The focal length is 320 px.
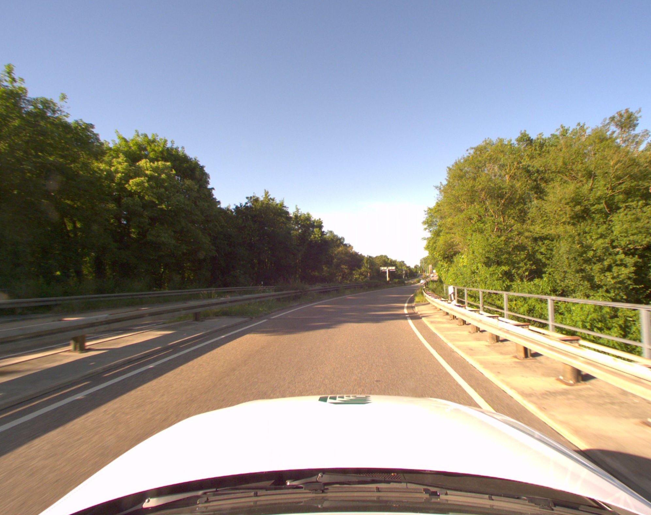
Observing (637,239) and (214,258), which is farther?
(214,258)

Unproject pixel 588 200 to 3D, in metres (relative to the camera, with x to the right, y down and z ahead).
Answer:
(12.13, -2.57, 14.18)

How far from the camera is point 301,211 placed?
53916mm

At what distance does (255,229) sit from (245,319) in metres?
25.7

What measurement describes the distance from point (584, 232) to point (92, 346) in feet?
62.5

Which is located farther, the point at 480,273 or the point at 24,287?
the point at 480,273

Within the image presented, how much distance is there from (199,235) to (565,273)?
2387 cm

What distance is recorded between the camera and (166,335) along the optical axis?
7.70 m

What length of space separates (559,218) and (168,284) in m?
28.1

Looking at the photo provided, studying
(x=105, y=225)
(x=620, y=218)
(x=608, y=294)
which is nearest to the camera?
(x=608, y=294)

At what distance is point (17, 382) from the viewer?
436 centimetres

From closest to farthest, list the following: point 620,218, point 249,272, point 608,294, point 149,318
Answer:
point 149,318, point 608,294, point 620,218, point 249,272

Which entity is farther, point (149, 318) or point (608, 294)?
point (608, 294)

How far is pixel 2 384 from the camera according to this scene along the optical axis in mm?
4264

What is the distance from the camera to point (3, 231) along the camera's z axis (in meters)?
14.7

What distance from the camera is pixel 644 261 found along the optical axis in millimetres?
15109

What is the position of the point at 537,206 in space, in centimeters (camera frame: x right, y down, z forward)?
(1089, -255, 1584)

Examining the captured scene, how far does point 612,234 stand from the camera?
540 inches

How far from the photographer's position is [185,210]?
23634mm

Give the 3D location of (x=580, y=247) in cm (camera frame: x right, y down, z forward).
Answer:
(1145, -44, 1368)

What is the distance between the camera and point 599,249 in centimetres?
1258

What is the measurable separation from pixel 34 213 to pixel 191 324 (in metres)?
12.3

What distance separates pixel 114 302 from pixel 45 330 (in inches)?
530
